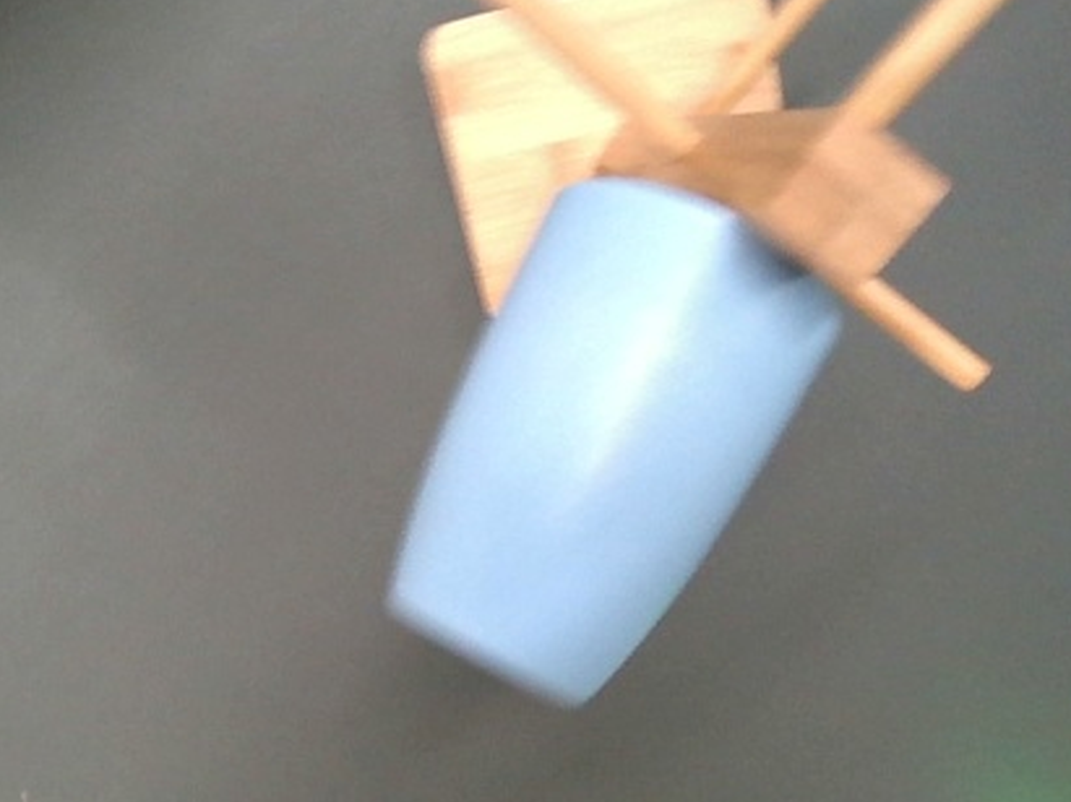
estimated width of the pale blue cup (centimeters) = 6.9
the pale blue cup maximum length (centimeters) = 11.0
